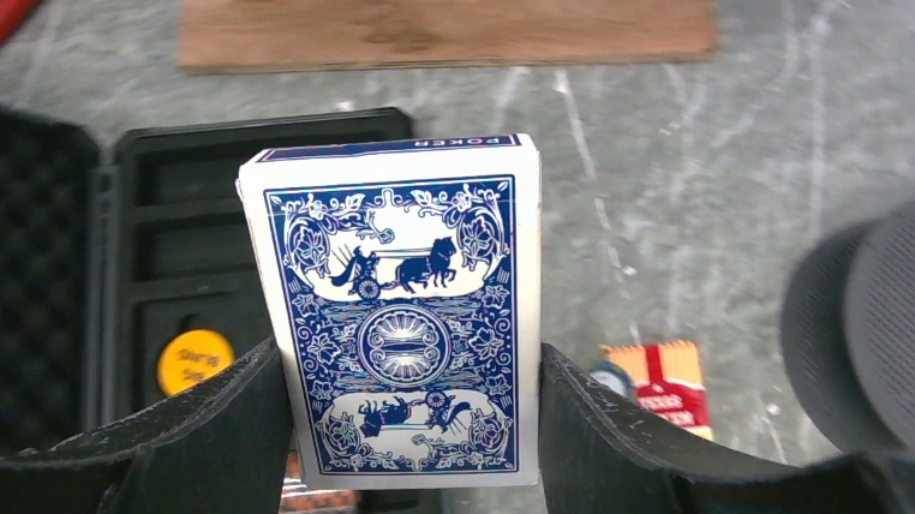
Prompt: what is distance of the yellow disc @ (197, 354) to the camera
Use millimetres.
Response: From the lens, the yellow disc @ (197, 354) is about 338 mm away.

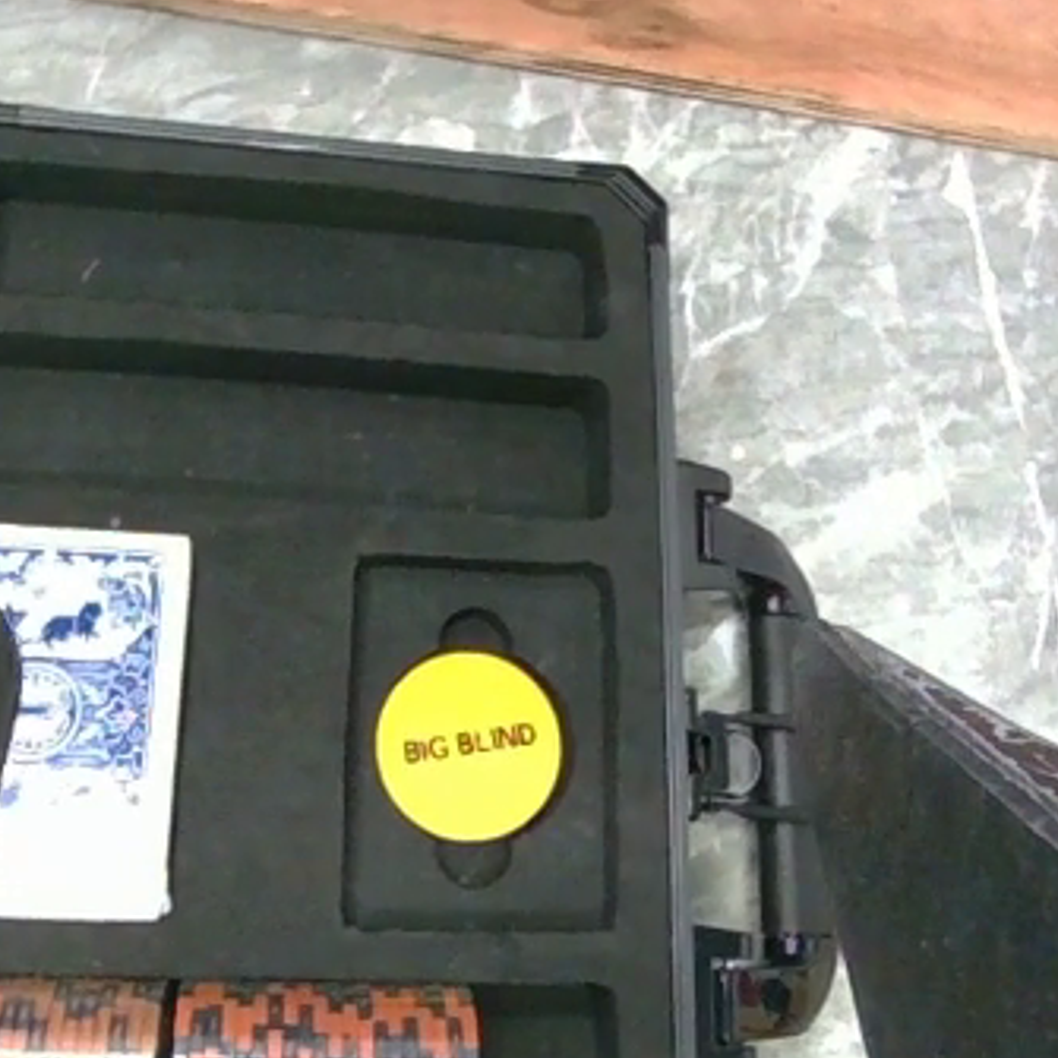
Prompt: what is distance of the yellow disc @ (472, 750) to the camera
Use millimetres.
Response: From the lens, the yellow disc @ (472, 750) is about 348 mm away.

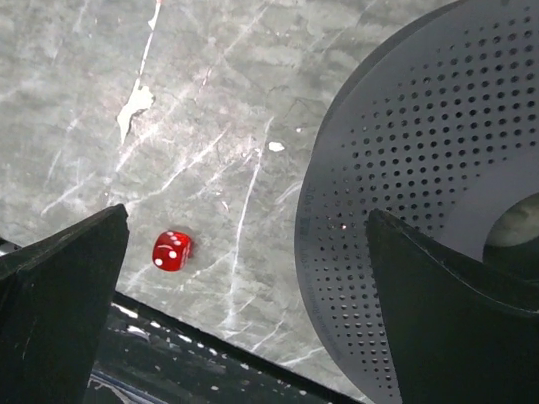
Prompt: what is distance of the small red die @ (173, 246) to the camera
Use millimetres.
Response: From the lens, the small red die @ (173, 246) is about 248 mm away.

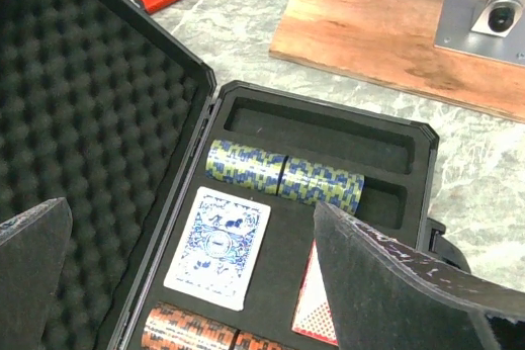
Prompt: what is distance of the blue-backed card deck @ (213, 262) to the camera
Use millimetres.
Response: From the lens, the blue-backed card deck @ (213, 262) is about 361 mm away.

